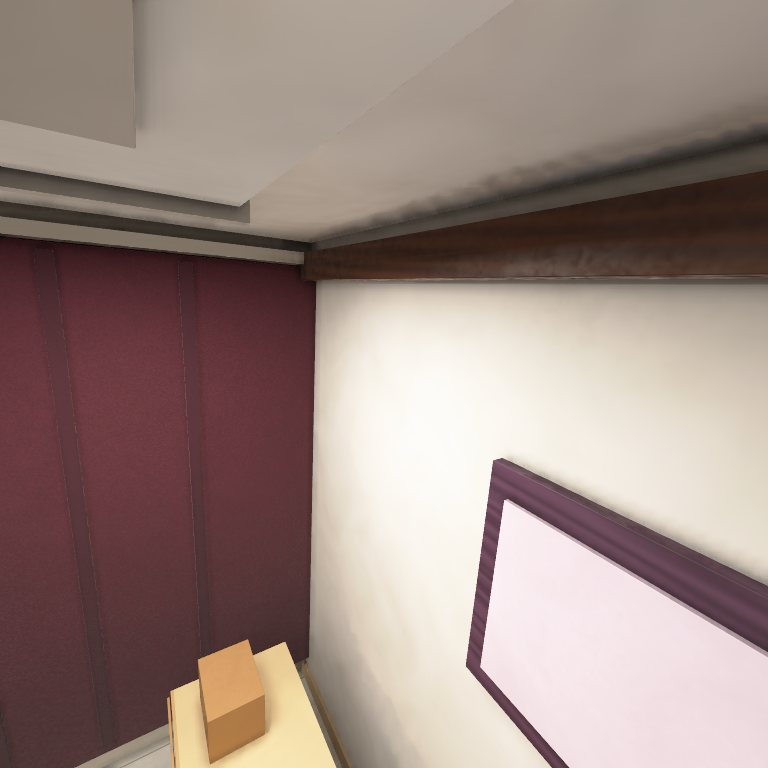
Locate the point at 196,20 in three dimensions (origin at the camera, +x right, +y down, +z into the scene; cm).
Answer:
(-11.9, -23.0, 24.1)

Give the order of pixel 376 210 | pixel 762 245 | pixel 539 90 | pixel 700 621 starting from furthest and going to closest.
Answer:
1. pixel 376 210
2. pixel 700 621
3. pixel 762 245
4. pixel 539 90

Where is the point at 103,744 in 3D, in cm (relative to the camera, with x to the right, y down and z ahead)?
(-151.3, 194.4, 204.9)

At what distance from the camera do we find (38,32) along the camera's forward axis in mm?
230

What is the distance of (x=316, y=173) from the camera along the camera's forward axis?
89.4 cm

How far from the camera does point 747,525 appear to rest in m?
0.638

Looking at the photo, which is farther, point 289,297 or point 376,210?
point 289,297

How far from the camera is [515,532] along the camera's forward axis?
967 millimetres

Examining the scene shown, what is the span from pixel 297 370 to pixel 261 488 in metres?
0.722

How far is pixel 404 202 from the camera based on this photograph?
3.655 ft

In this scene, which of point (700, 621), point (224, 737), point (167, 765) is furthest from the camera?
point (167, 765)

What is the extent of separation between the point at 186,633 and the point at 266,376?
154.5 cm

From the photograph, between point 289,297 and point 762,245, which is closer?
point 762,245

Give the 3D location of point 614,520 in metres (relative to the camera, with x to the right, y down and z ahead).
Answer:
(0.472, 0.279, 0.777)

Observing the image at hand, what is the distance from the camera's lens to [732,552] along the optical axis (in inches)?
25.87

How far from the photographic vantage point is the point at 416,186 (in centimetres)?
94.8

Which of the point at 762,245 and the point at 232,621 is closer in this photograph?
the point at 762,245

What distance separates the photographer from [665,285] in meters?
0.714

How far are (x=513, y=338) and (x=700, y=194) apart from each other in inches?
18.98

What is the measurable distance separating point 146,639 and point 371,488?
5.108 ft

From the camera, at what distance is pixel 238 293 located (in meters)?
1.917

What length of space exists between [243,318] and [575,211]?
5.349 feet

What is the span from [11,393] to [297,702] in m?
1.841
